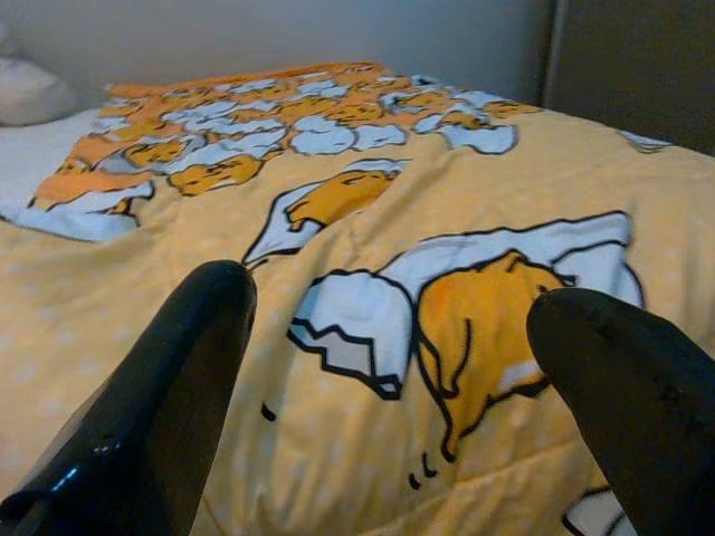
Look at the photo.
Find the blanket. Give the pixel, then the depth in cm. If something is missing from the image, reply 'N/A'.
(368, 235), 41.1 centimetres
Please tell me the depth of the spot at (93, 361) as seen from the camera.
29.0 centimetres from the camera.
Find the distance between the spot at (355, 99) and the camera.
I'd say 91.5 centimetres.
